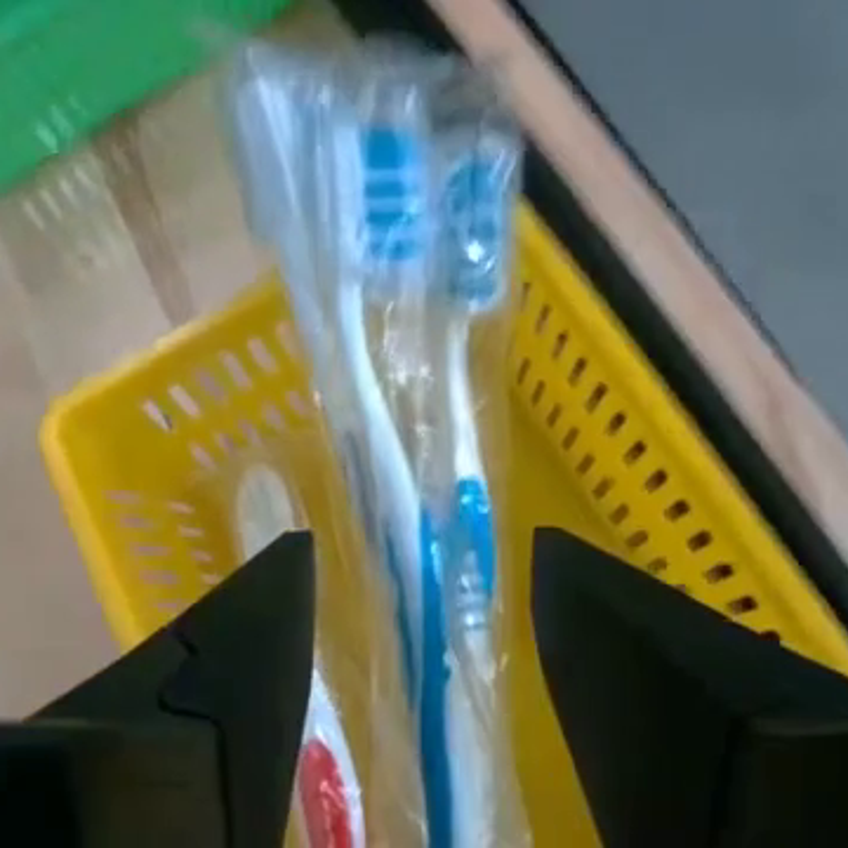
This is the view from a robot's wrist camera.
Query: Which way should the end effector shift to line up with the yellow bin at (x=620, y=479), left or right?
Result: right
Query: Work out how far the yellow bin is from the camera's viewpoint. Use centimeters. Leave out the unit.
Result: 16.5
